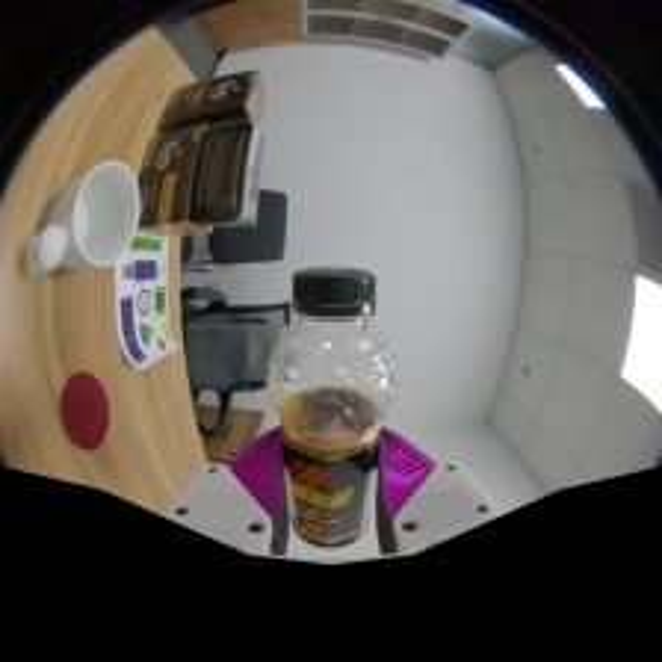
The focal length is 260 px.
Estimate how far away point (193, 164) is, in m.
0.23
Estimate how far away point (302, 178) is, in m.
1.37
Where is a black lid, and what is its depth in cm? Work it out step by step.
Location: (323, 291)
Edge pixels: (294, 292), (373, 292)
Apparent size = 373 - 294 = 79 px
Real size ≈ 3.1 cm
Depth = focal length · real size / apparent size = 260 · 3.1 / 79 = 10.2 cm
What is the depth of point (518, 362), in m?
1.68
